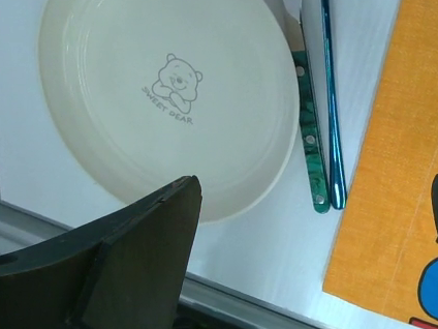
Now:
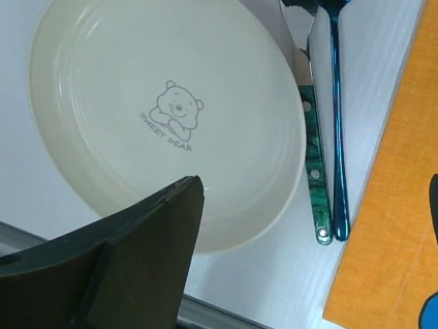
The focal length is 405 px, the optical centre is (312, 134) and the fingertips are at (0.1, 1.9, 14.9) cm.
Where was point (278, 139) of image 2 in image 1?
[274, 108]
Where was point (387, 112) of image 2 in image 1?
[379, 74]
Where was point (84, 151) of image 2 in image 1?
[91, 128]
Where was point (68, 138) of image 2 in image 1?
[76, 115]
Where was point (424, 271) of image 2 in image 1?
[420, 237]
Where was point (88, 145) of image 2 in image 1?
[95, 122]
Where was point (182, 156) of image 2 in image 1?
[183, 129]
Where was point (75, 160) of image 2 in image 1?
[83, 137]
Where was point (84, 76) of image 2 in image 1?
[90, 52]
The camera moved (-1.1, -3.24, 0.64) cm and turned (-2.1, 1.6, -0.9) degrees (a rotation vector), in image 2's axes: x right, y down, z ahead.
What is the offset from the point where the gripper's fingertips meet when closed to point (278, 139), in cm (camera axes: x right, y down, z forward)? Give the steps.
In image 1: (274, 108)
Lens distortion: small
With the camera's turn undone = (274, 108) rotated by (2.1, -1.6, 0.9) degrees = (263, 92)
Disparity in y = 92 - 139 = -47 px
Pixels from centre = 92 - 134 = -42 px
Depth = (focal length * move down - pixels from centre * move ahead) / disparity = (405 * (-3.24) - (-42) * 0.64) / (-47) = (-1312.2 - (-26.88)) / (-47) = -1285.32 / (-47) = 27.3 cm
Right of the camera = (x - centre x) * depth / focal length = (278 - 312) * 27.3 / 405 = -2.3 cm
Down from the camera = (y - centre y) * depth / focal length = (139 - 134) * 27.3 / 405 = 0.3 cm
Offset = (right, down, depth) - fingertips = (-2.3, 0.3, 27.3) - (0.1, 1.9, 14.9) = (-2.4, -1.6, 12.4) cm
Is that point where the fingertips would close? no
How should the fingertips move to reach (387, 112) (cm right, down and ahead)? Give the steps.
In image 1: (379, 74)
Lens distortion: small
With the camera's turn undone = (379, 74) rotated by (2.1, -1.6, 0.9) degrees = (369, 60)
Disparity in y = 60 - 112 = -52 px
Pixels from centre = 60 - 134 = -74 px
Depth = (focal length * move down - pixels from centre * move ahead) / disparity = (405 * (-3.24) - (-74) * 0.64) / (-52) = (-1312.2 - (-47.36)) / (-52) = -1264.84 / (-52) = 24.3 cm
Right of the camera = (x - centre x) * depth / focal length = (387 - 312) * 24.3 / 405 = 4.5 cm
Down from the camera = (y - centre y) * depth / focal length = (112 - 134) * 24.3 / 405 = -1.3 cm
Offset = (right, down, depth) - fingertips = (4.5, -1.3, 24.3) - (0.1, 1.9, 14.9) = (4.4, -3.2, 9.4) cm
Is that point where the fingertips would close? no
